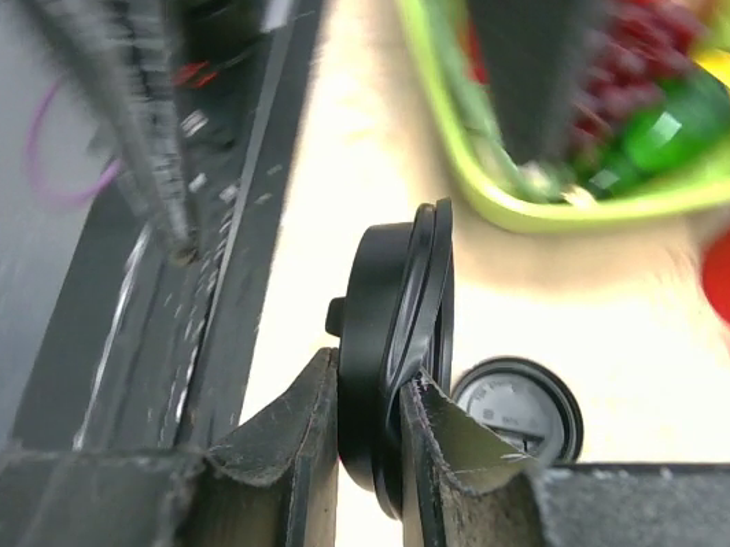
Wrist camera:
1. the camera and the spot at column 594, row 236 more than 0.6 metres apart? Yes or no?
No.
